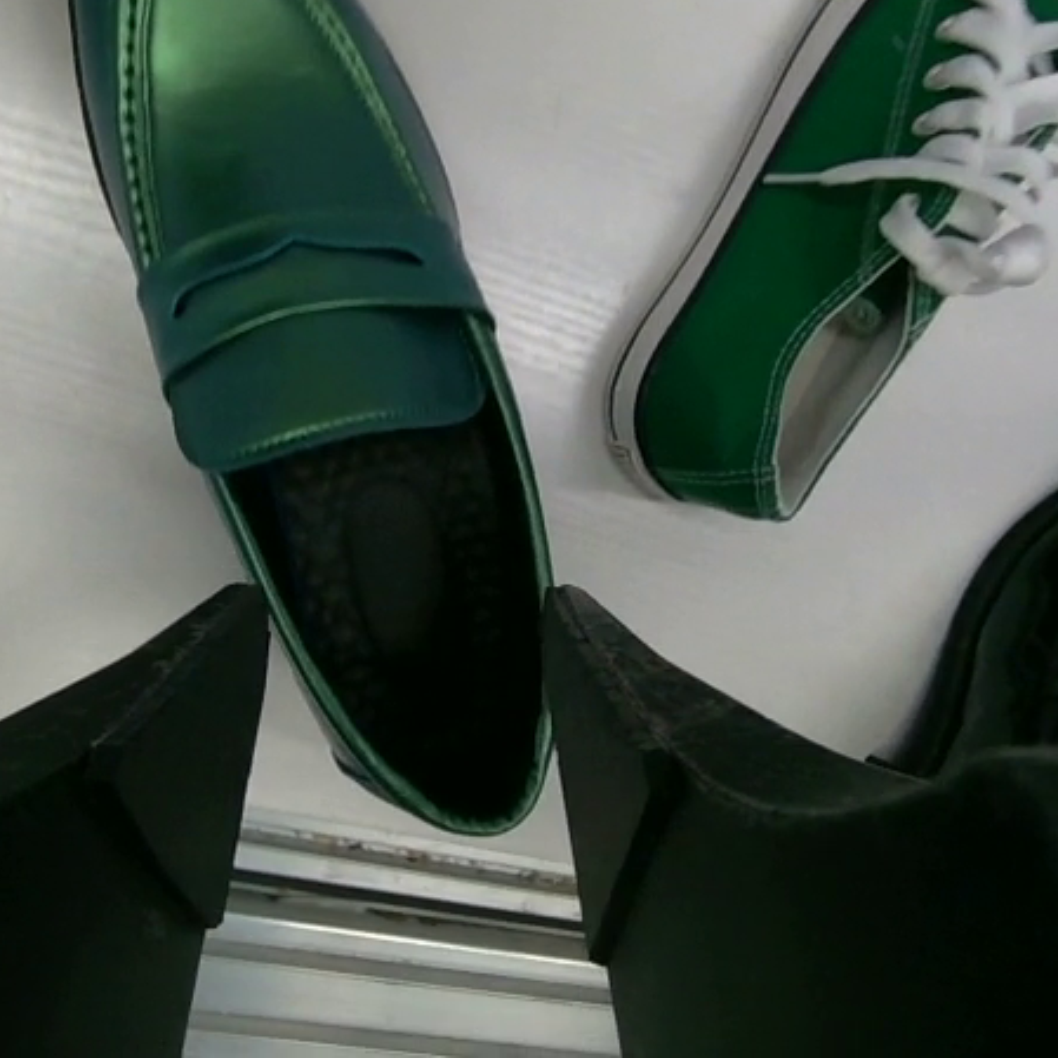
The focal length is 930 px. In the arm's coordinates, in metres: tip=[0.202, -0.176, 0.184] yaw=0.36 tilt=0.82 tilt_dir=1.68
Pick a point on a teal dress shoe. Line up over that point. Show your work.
Teal dress shoe: pixel (340, 397)
Going straight down, the gripper lands at: (310, 520)
Gap right in the image ≈ 0.002 m
Gap up in the image ≈ 0.034 m
Image right, in the arm's axes = (cos(yaw), sin(yaw)) = (cos(0.36), sin(0.36)) = (0.936, 0.352)
Image up, in the arm's axes = (-sin(yaw), cos(yaw)) = (-0.352, 0.936)
Move = gap right × image right + gap up × image up = 0.002 × (0.936, 0.352) + 0.034 × (-0.352, 0.936) = (-0.010, 0.033) m
New position = tip + move = (0.202, -0.176) + (-0.010, 0.033) = (0.192, -0.143) m
Distance to move = √((-0.010)² + 0.033²) = 0.034 m
Lined up already (within 0.02 m)? 0.034 ≥ 0.02, so no
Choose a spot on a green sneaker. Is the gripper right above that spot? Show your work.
Green sneaker: pixel (953, 78)
Going straight down, the gripper lands at: (310, 520)
Gap right in the image ≈ 0.197 m
Gap up in the image ≈ 0.132 m
Image right, in the arm's axes = (cos(yaw), sin(yaw)) = (cos(0.36), sin(0.36)) = (0.936, 0.352)
Image up, in the arm's axes = (-sin(yaw), cos(yaw)) = (-0.352, 0.936)
Move = gap right × image right + gap up × image up = 0.197 × (0.936, 0.352) + 0.132 × (-0.352, 0.936) = (0.138, 0.193) m
New position = tip + move = (0.202, -0.176) + (0.138, 0.193) = (0.340, 0.017) m
Distance to move = √(0.138² + 0.193²) = 0.237 m
Lined up (within 0.02 m)? 0.237 ≥ 0.02, so no
